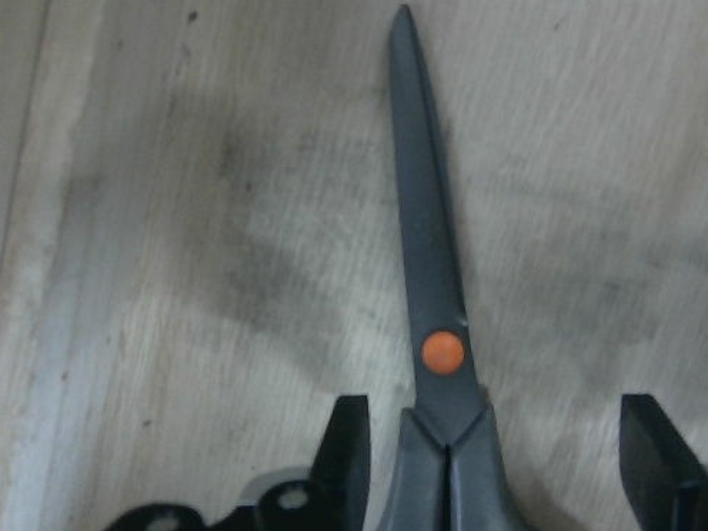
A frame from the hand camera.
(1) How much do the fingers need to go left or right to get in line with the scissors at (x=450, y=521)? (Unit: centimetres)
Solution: 1.1 centimetres left
